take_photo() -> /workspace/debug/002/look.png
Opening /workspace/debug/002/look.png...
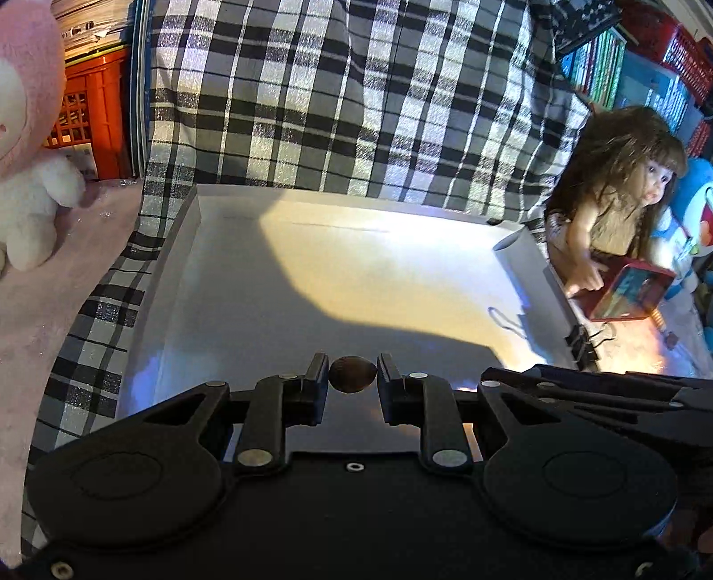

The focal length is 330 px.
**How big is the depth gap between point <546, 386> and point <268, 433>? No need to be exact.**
6 centimetres

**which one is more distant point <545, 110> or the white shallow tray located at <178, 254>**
point <545, 110>

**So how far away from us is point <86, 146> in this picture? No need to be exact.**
23 centimetres

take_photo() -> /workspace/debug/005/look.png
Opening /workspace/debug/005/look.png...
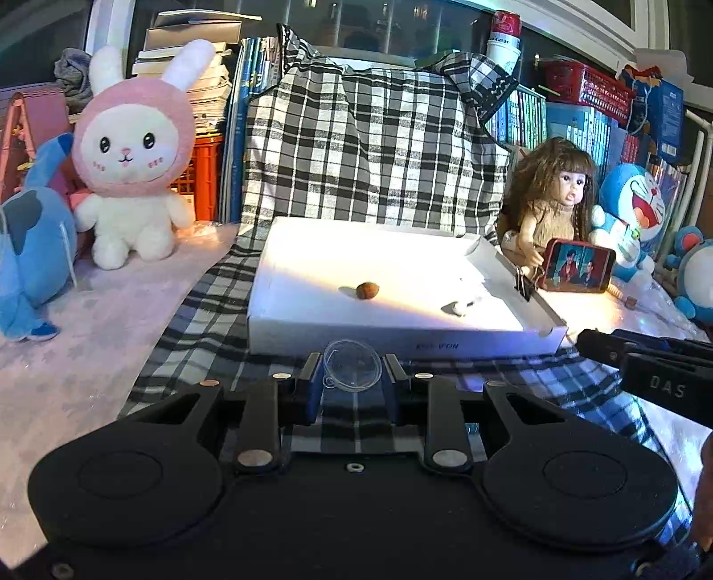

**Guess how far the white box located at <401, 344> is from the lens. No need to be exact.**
26 centimetres

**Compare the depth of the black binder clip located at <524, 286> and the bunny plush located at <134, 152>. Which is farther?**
the black binder clip

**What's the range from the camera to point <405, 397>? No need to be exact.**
10 centimetres

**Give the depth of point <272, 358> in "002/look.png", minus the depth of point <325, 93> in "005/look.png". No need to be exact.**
-23 centimetres

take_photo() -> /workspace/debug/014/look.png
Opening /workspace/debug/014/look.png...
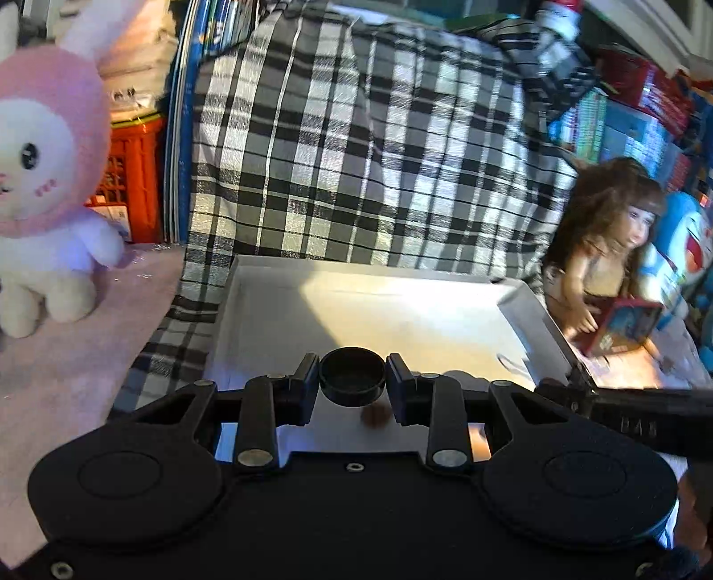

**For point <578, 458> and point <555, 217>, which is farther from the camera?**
point <555, 217>

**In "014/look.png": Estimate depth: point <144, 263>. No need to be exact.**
29 centimetres

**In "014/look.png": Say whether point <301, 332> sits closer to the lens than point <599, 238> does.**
yes

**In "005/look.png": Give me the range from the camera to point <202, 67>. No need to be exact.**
33 centimetres

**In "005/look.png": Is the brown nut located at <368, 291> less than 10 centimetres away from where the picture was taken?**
no

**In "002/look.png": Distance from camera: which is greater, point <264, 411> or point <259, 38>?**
point <259, 38>

